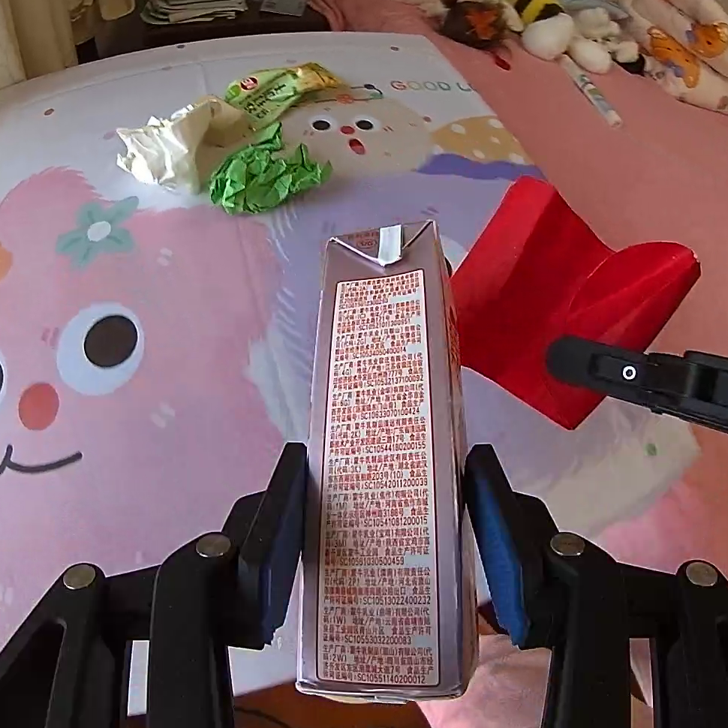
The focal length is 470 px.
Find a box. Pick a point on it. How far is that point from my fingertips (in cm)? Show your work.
Where the fingertips would meet: at (389, 467), depth: about 13.1 cm
Box: at (389, 547), depth: about 9.3 cm
Forward = object depth - fingertip depth = 9.3 - 13.1 = -3.8 cm
Right of the fingertips: about 0.0 cm
Down from the fingertips: about 0.8 cm
Straight-line distance = sqrt(forward^2 + right^2 + down^2) = sqrt((-3.8)^2 + 0.0^2 + 0.8^2) = 3.9 cm
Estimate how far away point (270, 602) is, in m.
0.070
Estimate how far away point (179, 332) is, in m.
0.269
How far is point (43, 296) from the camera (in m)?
0.253
